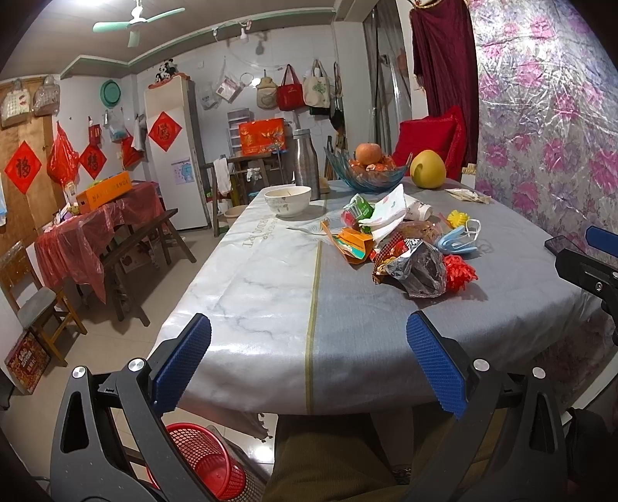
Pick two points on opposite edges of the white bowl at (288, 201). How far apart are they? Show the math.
True span ≈ 10.0 cm
Opposite edges: (268, 205), (310, 198)
Span in pixels = √((310 - 268)² + (205 - 198)²) = 43 px
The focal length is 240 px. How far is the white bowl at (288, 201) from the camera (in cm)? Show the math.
Depth = focal length · true span / span in pixels = 240 · 10.0 / 43 = 55.8 cm
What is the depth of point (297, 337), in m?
0.239
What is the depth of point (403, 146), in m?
1.281
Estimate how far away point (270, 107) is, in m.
2.213
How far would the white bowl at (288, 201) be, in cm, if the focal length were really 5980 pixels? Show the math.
Depth = focal length · true span / span in pixels = 5980 · 10.0 / 43 = 1390.7 cm
